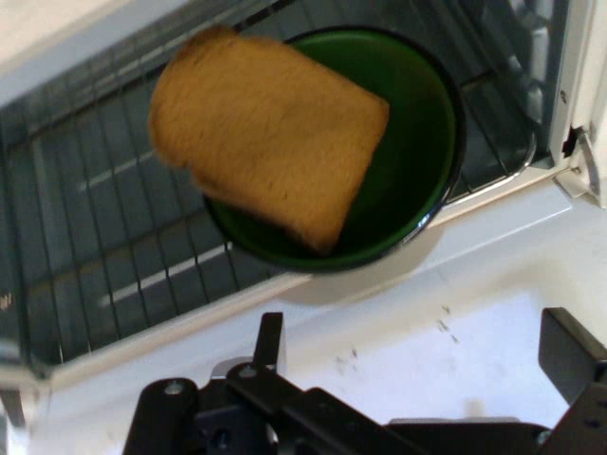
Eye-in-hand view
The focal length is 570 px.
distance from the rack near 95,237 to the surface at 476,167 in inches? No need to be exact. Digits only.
12
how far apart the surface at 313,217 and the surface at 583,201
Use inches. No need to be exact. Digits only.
7
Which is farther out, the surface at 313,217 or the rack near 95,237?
rack near 95,237
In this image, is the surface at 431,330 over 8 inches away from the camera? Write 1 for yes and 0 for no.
1
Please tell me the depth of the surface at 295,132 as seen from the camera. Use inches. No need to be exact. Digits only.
14
